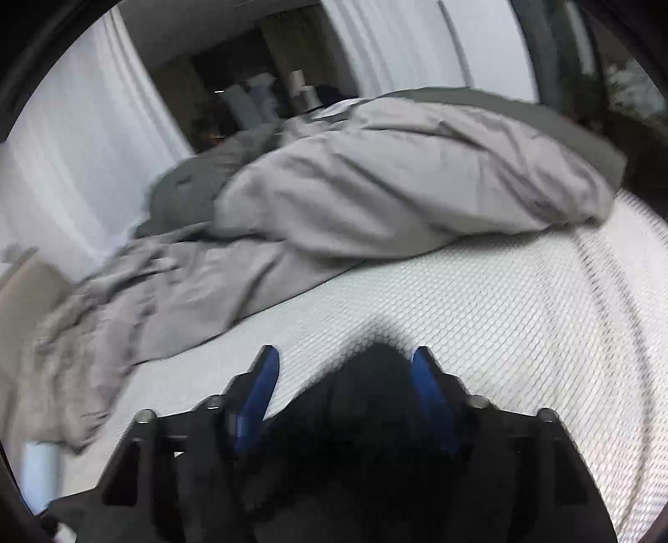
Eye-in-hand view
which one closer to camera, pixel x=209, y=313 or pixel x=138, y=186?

Between pixel x=209, y=313 and pixel x=138, y=186, the one that comes first in depth is pixel x=209, y=313.

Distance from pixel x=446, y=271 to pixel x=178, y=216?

The actual distance between pixel x=178, y=216 and pixel x=446, y=271 is close to 54.3 cm.

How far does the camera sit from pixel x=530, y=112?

The distance between the lens and pixel x=530, y=112 is 22.0 cm.

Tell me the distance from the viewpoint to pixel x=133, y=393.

Pixel x=133, y=393 appears at a camera distance of 42.5 cm.

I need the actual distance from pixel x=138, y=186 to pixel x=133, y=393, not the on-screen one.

The 3D distance between pixel x=138, y=186 and pixel x=133, y=393 comes to 136.7 cm.

